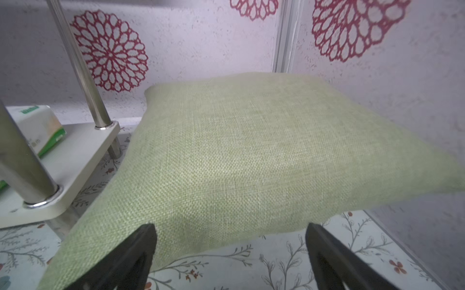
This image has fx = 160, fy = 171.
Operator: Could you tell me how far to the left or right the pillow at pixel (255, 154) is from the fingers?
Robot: 2.3 cm to the right.
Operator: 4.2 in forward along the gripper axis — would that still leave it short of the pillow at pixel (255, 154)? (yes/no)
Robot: No
